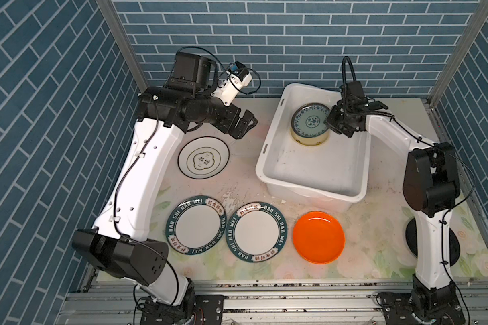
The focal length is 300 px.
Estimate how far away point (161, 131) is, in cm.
45.7
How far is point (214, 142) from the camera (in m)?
1.076
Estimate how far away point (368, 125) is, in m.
0.739
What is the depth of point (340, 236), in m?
0.869
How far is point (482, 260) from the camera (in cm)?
83.5
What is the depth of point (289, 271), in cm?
81.1
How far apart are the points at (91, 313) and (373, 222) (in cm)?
80.7
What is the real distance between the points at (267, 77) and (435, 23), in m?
0.627
